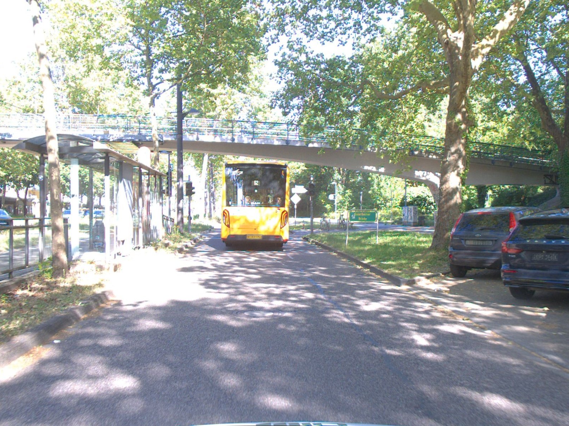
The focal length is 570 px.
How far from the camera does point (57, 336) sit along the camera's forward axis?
6.75 meters

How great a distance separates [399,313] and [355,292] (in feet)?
7.22

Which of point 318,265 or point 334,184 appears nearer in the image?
point 318,265

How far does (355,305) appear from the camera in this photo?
9.29 m

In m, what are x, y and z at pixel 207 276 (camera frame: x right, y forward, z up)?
(-1.76, 13.12, -1.39)

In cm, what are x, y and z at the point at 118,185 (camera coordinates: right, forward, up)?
(-406, 1394, 65)

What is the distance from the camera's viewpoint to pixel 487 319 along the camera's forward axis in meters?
8.05

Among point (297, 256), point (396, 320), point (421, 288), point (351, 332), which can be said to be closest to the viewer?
point (351, 332)

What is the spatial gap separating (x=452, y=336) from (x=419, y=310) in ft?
6.18

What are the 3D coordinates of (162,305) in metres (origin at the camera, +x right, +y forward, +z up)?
(-1.93, 9.07, -1.40)

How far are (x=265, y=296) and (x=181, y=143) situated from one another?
20.1 meters

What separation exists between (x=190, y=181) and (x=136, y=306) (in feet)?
83.4

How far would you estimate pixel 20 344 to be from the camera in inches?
230

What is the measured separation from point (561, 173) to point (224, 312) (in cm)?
2858

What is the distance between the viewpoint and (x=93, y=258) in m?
13.4

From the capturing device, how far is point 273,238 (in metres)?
20.9

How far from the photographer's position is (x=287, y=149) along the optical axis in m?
36.2

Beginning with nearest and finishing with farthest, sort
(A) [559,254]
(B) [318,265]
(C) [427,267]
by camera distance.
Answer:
1. (A) [559,254]
2. (C) [427,267]
3. (B) [318,265]

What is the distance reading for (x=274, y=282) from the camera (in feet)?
39.3

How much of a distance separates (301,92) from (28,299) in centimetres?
1578

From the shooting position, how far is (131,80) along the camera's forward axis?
2632 cm
